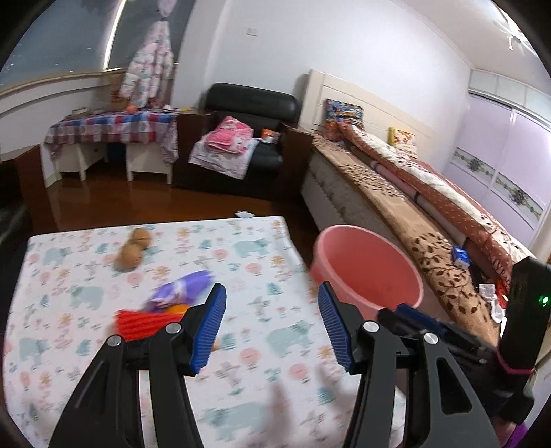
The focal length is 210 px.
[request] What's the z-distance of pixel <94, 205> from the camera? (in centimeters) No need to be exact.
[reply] Around 106 cm.
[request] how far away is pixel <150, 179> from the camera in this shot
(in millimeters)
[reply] Around 1434 mm.
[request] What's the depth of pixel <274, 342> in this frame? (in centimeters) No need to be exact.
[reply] Around 23 cm.
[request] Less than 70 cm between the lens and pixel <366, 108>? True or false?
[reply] False.
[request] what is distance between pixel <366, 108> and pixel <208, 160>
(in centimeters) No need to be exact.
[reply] Around 159 cm.
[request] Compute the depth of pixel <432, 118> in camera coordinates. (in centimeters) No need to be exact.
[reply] Around 177 cm.
